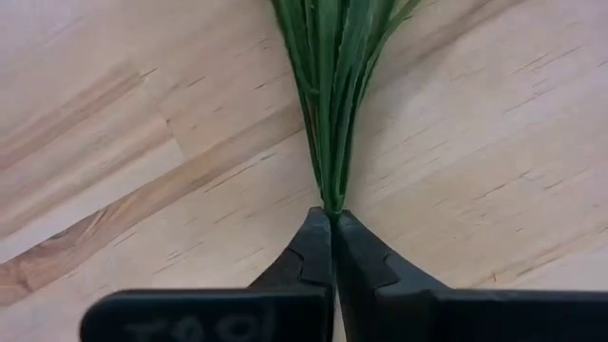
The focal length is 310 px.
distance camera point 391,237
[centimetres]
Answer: Approx. 8.5 centimeters
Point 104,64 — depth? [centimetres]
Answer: Approx. 8.4 centimeters
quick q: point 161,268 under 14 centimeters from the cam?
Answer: Yes
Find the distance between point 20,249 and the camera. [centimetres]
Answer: Approx. 9.8 centimeters
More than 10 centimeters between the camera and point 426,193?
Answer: No
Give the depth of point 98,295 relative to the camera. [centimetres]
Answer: Approx. 9.8 centimeters
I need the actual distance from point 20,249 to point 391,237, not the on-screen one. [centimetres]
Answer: Approx. 11.7 centimeters
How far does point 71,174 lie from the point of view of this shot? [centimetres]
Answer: Approx. 9.1 centimeters
